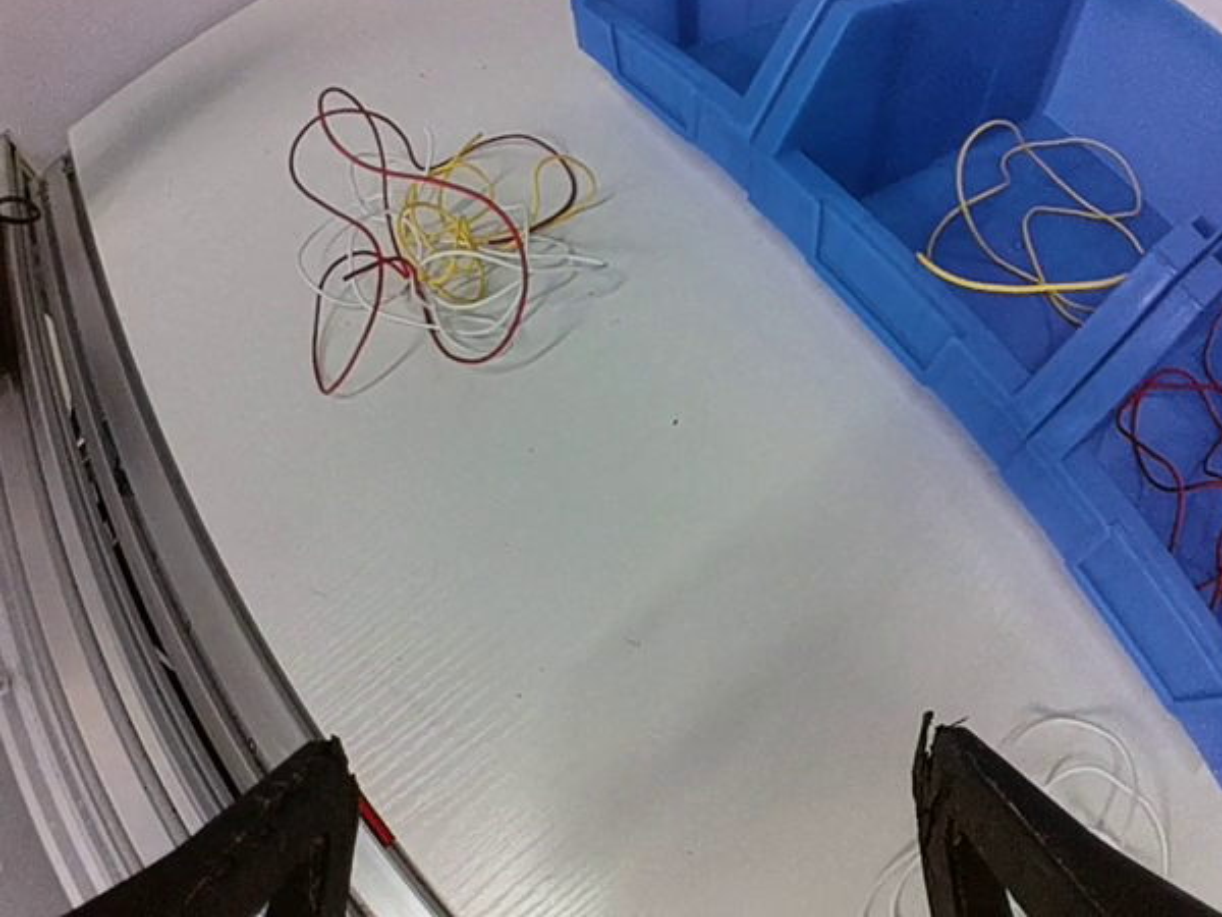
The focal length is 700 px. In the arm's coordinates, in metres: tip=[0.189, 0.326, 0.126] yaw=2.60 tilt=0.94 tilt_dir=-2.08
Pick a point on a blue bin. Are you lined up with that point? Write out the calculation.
Blue bin: pixel (899, 327)
Where the gripper would land if lowered straight down: (656, 775)
Gap right in the picture ≈ 0.094 m
Gap up in the picture ≈ 0.146 m
Picture right, in the arm's axes = (cos(yaw), sin(yaw)) = (cos(2.60), sin(2.60)) = (-0.857, 0.516)
Picture up, in the arm's axes = (-sin(yaw), cos(yaw)) = (-0.516, -0.857)
Move = gap right * picture right + gap up * picture up = 0.094 * (-0.857, 0.516) + 0.146 * (-0.516, -0.857) = (-0.156, -0.077) m
Target = tip + move = (0.189, 0.326) + (-0.156, -0.077) = (0.033, 0.249) m
Distance to move = sqrt((-0.156)^2 + (-0.077)^2) = 0.174 m
Lined up (within 0.02 m)? 0.174 >= 0.02, so no
